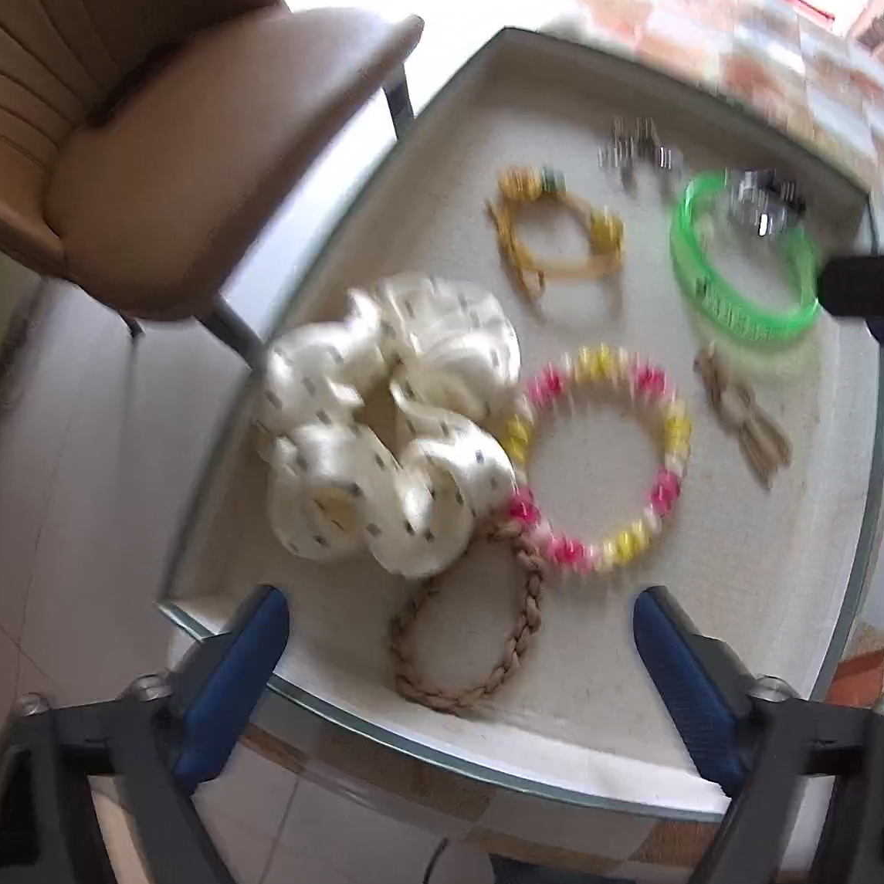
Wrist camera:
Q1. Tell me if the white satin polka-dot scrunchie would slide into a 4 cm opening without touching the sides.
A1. No.

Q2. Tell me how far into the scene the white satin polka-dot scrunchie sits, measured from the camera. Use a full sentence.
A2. From the lens, the white satin polka-dot scrunchie is about 14.5 cm away.

